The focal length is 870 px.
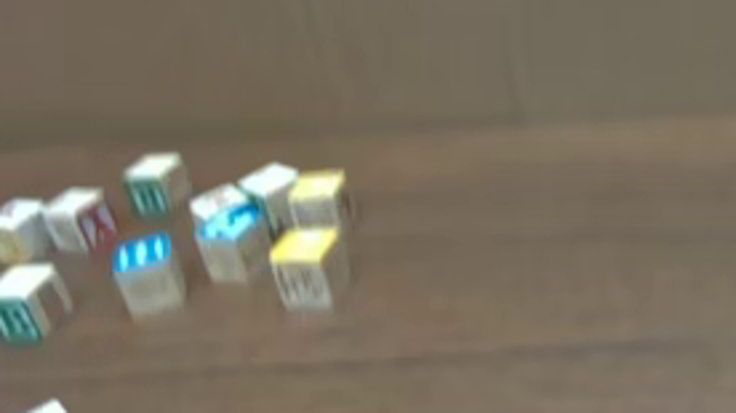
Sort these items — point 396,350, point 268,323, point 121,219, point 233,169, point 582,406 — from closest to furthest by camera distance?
1. point 582,406
2. point 396,350
3. point 268,323
4. point 121,219
5. point 233,169

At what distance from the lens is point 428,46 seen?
2.131ft

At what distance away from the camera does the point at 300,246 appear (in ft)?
1.536

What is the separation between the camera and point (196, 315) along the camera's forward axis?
492mm

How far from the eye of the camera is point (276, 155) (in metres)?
0.679

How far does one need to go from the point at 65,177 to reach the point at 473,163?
35.2 centimetres

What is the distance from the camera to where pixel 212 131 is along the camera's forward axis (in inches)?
30.41

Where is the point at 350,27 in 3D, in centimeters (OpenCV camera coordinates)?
(-1.0, -13.5, 66.7)

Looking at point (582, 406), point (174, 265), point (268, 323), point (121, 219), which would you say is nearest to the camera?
point (582, 406)

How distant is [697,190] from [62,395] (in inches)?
14.13

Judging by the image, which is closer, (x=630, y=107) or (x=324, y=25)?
(x=630, y=107)

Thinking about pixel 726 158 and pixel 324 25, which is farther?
pixel 324 25

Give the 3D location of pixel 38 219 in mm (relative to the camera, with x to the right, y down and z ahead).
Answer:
(-214, 9, 604)

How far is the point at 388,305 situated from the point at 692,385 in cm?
16.7

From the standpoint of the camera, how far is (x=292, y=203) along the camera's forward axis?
0.524 m

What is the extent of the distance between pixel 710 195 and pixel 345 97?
0.319 metres

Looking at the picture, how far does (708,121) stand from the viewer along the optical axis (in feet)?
1.853

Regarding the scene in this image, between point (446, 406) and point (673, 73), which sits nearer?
point (446, 406)

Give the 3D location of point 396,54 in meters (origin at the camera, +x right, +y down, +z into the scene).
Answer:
(0.024, -0.115, 0.664)

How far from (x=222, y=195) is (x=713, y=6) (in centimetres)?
34.3

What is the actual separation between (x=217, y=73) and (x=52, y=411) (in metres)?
0.404

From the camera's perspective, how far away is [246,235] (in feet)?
1.662

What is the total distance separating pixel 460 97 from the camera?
662 mm
